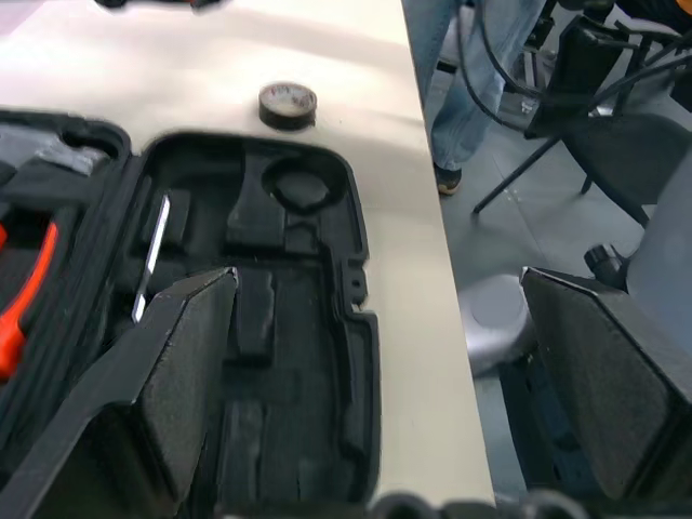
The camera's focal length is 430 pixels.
- Estimate, in the real 3D scene, the distance from the spot at pixel column 403, row 431 to the spot at pixel column 404, row 92.
- 0.344 metres
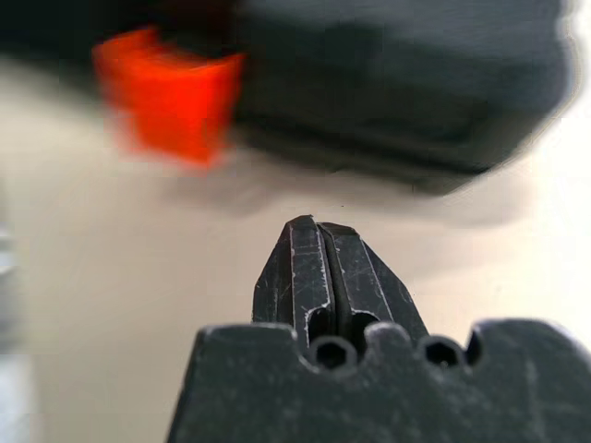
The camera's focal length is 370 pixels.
- Estimate, in the real 3D scene, the distance from the spot at pixel column 500, row 367 to the spot at pixel column 51, row 218.
- 0.145 metres
